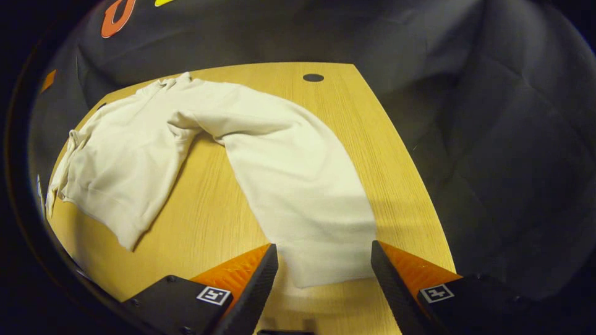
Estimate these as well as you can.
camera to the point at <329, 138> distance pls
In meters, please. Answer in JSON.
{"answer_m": 0.300}

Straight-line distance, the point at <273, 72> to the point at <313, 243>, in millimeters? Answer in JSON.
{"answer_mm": 509}

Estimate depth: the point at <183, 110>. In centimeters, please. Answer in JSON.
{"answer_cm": 26.9}

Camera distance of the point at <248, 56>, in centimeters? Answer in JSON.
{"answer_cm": 53.9}

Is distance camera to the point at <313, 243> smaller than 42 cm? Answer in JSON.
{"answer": true}

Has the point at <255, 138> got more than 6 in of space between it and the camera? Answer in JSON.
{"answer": true}

